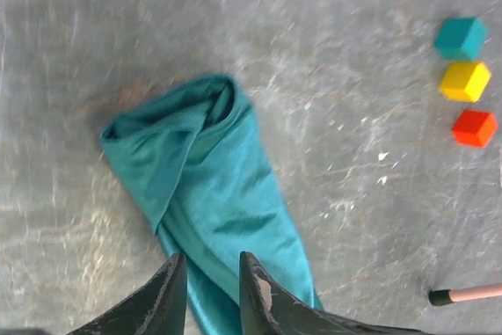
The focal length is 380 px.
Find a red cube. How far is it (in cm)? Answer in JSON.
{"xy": [475, 127], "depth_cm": 36.0}
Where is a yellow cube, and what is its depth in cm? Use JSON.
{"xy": [467, 75], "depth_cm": 32.2}
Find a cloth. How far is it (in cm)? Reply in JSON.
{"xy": [180, 144], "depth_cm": 20.0}
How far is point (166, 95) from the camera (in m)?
0.21
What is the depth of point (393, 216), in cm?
37.7
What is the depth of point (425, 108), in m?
0.34
